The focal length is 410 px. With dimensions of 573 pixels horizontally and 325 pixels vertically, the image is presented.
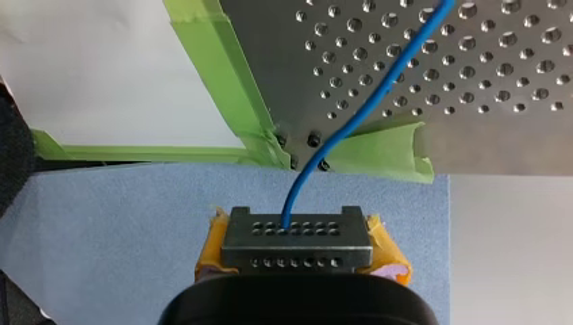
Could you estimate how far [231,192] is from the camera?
1.467ft

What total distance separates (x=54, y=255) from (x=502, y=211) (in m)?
0.577

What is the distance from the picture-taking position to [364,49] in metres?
0.253

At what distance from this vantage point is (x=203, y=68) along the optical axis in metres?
0.303

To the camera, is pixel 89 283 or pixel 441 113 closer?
pixel 441 113

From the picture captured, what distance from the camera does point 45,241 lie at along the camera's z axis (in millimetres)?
561

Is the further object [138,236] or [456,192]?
[138,236]

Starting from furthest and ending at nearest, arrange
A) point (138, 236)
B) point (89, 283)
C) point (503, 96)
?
point (89, 283)
point (138, 236)
point (503, 96)

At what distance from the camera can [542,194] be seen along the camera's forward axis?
404 millimetres

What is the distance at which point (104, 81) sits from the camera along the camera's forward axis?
354 millimetres

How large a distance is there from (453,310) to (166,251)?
40.9 centimetres

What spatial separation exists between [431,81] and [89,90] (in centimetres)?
29.3

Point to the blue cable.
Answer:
[352,122]

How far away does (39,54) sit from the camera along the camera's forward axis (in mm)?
357

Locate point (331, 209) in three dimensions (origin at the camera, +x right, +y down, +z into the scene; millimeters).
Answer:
(46, 38, 433)

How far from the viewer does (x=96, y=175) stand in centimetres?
47.5

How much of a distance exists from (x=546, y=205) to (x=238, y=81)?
1.094 feet

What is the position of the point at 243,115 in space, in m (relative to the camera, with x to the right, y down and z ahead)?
(-0.037, -0.048, 0.335)
